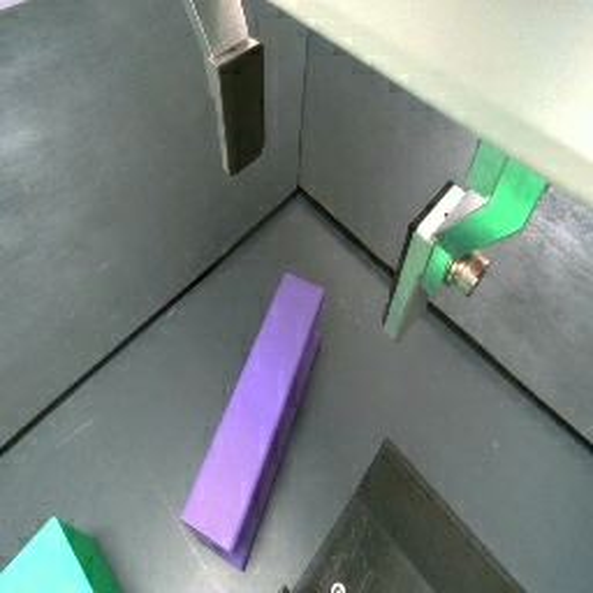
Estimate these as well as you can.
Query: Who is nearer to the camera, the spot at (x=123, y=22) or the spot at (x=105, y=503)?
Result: the spot at (x=105, y=503)
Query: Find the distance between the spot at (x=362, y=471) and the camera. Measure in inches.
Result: 10.8 inches
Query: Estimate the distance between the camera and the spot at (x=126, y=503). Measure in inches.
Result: 10.5 inches
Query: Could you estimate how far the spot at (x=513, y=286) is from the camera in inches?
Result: 11.8 inches
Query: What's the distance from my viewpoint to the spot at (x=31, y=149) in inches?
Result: 11.0 inches
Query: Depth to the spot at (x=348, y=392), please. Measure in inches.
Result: 12.0 inches
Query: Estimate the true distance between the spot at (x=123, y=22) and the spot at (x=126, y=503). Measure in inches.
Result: 11.6 inches
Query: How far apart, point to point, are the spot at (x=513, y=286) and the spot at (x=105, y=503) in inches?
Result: 13.6 inches
